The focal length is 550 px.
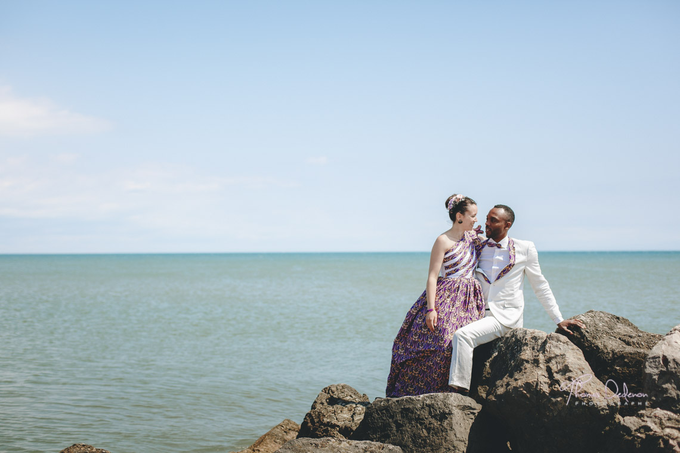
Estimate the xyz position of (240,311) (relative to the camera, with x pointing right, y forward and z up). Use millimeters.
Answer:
(-4277, 23828, -3660)

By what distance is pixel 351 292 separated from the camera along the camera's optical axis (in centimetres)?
3291

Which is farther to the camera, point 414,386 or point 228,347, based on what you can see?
point 228,347

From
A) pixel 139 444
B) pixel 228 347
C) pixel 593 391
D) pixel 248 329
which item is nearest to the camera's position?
pixel 593 391

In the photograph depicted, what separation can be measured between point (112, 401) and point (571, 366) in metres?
8.40

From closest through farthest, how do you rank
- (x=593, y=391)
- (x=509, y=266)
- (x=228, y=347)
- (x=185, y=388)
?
(x=593, y=391) → (x=509, y=266) → (x=185, y=388) → (x=228, y=347)

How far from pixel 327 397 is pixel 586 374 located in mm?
2823

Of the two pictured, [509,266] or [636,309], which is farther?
[636,309]

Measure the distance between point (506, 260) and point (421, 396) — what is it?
1.55 m

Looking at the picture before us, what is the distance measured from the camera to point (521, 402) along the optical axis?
445 centimetres

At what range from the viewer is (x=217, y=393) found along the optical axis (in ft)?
34.6

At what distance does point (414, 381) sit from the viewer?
559 centimetres

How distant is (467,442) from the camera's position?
4688 mm

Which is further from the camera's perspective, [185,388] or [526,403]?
[185,388]

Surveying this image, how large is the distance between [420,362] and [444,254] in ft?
3.67

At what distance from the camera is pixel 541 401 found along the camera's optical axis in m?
4.38

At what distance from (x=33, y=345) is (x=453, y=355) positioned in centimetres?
1396

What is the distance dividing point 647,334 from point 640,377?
59 cm

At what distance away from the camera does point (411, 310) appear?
5.73 meters

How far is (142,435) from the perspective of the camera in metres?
8.31

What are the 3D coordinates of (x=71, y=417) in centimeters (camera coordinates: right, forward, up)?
(-440, 906, -313)

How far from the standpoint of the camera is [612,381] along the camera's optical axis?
4.72 meters

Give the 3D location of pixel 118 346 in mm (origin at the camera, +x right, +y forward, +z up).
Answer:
(-6236, 15570, -3365)
